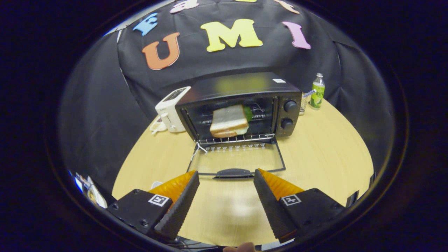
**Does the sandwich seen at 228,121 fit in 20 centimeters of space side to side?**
Yes.

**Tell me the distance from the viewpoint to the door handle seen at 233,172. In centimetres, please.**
27.4 centimeters.

